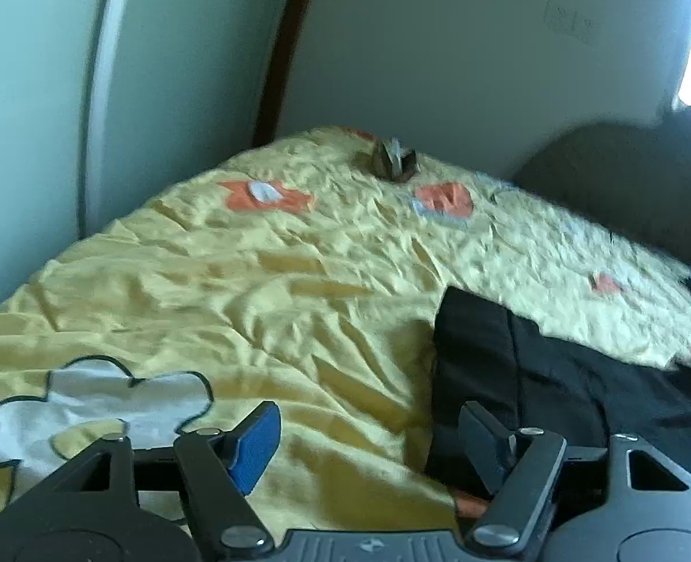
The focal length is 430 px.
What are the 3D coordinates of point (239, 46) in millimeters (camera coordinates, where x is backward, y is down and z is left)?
(-915, -568, 263)

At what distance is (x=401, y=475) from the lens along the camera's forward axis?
166 mm

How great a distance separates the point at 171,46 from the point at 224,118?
356 millimetres

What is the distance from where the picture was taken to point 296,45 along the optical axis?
1.156 meters

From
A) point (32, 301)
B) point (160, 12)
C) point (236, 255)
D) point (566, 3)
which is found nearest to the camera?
point (32, 301)

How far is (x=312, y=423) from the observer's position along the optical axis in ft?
0.610

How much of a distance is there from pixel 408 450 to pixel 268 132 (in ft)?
4.012

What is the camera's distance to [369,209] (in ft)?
1.521

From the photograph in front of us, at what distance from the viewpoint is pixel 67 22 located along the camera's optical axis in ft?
1.225

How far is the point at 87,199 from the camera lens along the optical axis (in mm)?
546

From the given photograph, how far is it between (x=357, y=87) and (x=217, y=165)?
18.48 inches

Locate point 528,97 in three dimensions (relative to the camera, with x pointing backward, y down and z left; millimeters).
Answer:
(-1095, -543, -521)

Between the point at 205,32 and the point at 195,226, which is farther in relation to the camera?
the point at 205,32

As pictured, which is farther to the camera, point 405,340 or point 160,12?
point 160,12

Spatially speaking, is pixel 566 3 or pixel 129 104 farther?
pixel 566 3

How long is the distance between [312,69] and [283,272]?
109.3 centimetres

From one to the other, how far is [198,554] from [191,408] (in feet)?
0.414

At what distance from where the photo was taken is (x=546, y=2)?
96.3cm

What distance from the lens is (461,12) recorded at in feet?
3.389

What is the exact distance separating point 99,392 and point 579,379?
0.849ft

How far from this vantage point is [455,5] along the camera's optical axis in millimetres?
1027

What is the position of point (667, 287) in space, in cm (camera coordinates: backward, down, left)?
(-60.1, 0.3, -56.0)

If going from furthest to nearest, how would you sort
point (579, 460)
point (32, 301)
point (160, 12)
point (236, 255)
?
point (160, 12)
point (236, 255)
point (32, 301)
point (579, 460)
